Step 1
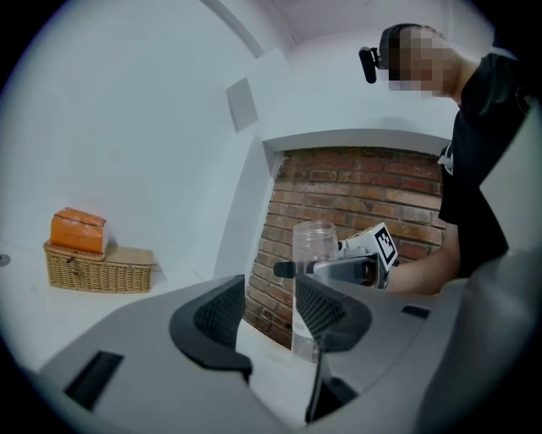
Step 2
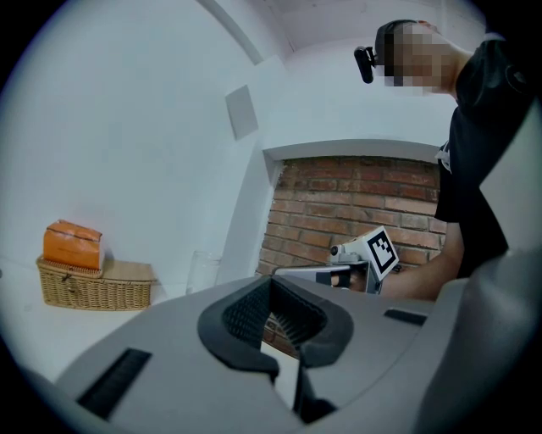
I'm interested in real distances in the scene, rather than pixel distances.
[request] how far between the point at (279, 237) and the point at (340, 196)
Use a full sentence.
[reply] The distance from the point at (279, 237) to the point at (340, 196) is 31.1 cm.
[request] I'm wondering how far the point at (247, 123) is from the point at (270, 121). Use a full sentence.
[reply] From the point at (270, 121) to the point at (247, 123) it is 11.3 cm.
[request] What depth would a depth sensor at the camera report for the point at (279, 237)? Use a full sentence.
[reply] In this image, the depth of the point at (279, 237) is roughly 55.4 cm.
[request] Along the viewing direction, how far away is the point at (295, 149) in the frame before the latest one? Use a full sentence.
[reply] The estimated depth of the point at (295, 149) in the frame before the latest one from the camera is 61.0 cm.
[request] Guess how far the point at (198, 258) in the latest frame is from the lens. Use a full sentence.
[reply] Looking through the camera, the point at (198, 258) in the latest frame is about 25.1 cm away.
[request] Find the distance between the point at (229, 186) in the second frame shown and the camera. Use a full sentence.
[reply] The point at (229, 186) in the second frame shown appears at a camera distance of 50.9 cm.
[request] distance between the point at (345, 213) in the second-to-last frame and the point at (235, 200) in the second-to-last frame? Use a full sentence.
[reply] The point at (345, 213) in the second-to-last frame and the point at (235, 200) in the second-to-last frame sit about 41.2 cm from each other.
